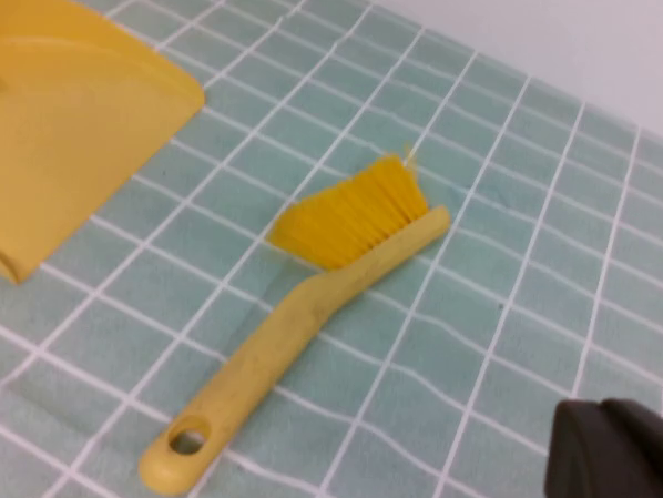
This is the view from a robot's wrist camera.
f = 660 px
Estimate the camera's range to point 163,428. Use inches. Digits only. 11
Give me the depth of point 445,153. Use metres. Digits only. 0.45
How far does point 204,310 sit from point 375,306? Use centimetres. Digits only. 9
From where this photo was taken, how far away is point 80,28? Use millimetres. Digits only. 439
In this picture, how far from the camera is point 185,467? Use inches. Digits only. 10
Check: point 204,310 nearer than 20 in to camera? yes
